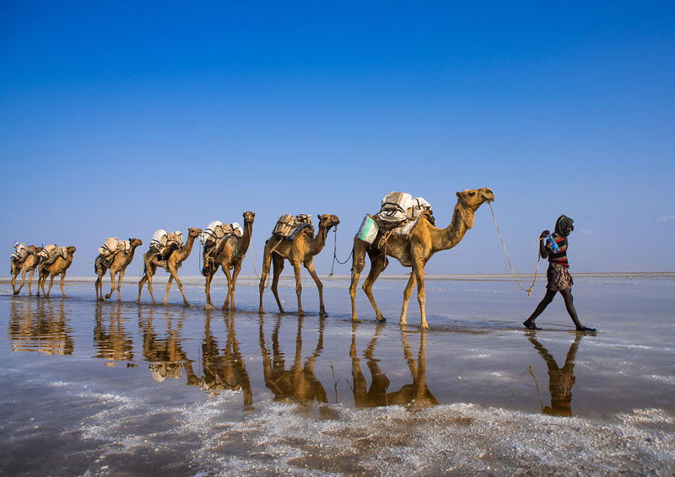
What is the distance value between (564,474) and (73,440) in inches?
133

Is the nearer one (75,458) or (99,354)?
(75,458)

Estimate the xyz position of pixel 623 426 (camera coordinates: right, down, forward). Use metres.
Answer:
(2.27, 1.49, 3.59)

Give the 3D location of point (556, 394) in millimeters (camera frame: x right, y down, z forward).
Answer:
(2185, 1562, 4527)

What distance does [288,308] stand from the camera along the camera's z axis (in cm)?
1716

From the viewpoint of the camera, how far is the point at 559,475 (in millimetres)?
2752

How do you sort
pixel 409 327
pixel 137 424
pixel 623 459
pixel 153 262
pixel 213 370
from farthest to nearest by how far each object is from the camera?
pixel 153 262 > pixel 409 327 > pixel 213 370 > pixel 137 424 > pixel 623 459

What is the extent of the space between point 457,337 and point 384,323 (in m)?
3.22

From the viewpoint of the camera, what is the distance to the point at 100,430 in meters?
3.58

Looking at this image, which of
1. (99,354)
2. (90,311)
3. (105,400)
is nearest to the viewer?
(105,400)

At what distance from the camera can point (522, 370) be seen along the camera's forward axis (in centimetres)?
568

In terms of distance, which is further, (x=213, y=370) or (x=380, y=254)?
(x=380, y=254)

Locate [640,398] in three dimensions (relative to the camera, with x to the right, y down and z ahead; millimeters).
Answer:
(2953, 1557, 4418)

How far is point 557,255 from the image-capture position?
10.2 meters

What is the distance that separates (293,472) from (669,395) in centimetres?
395

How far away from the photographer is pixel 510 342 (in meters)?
7.99

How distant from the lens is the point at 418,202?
11.9 metres

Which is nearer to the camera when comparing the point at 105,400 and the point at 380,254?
the point at 105,400

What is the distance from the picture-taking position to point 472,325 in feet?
35.3

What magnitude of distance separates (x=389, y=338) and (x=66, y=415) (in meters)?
5.78

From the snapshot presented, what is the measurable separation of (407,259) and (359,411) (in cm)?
825

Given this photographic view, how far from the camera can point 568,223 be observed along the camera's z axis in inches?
399

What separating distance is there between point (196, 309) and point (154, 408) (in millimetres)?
12879
